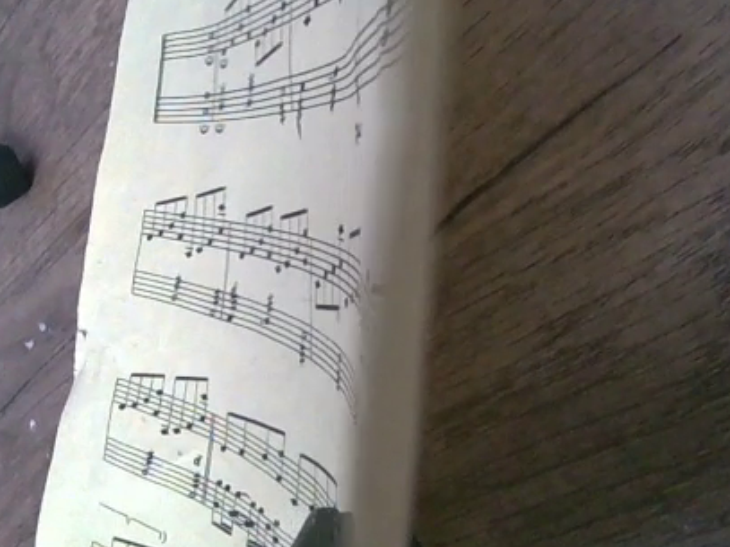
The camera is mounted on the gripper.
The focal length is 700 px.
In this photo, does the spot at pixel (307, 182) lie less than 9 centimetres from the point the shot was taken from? no
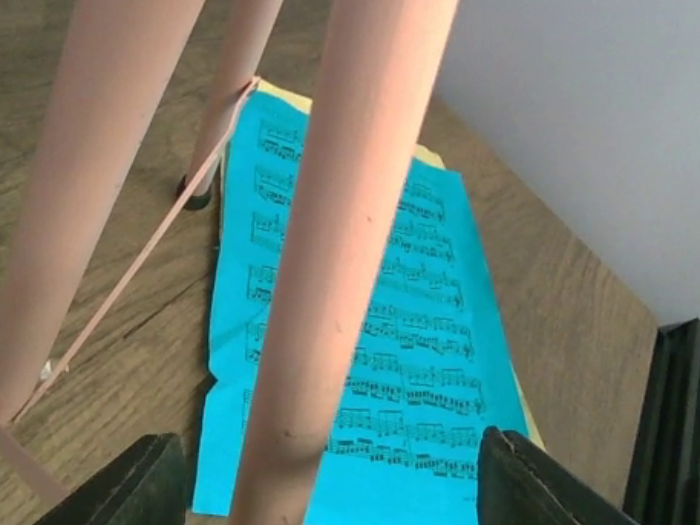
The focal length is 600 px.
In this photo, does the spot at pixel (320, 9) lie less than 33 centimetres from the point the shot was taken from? no
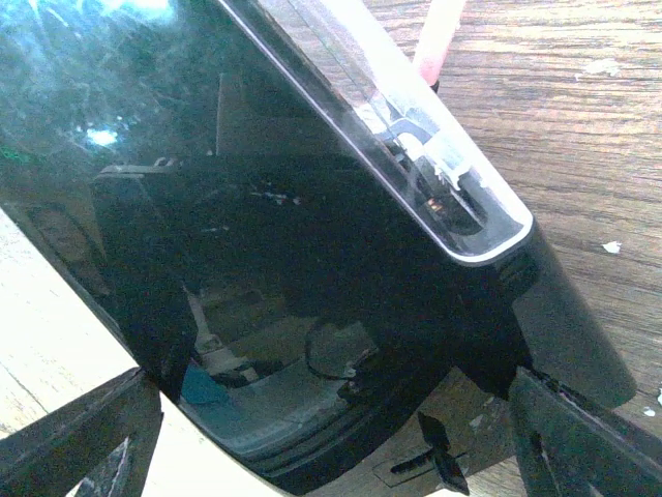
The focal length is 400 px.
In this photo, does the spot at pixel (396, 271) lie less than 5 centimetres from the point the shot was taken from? no
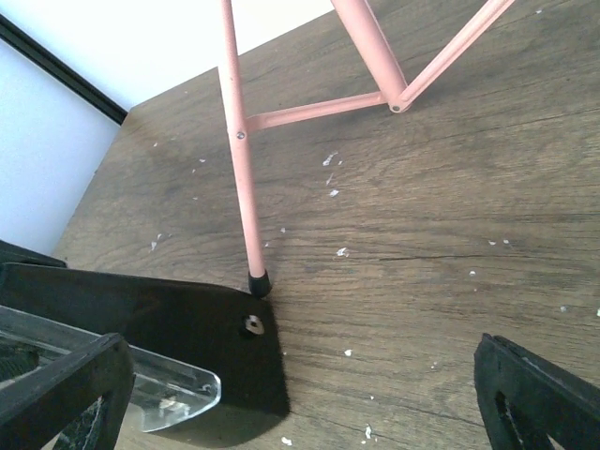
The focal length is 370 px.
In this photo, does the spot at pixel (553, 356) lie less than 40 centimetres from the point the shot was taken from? yes
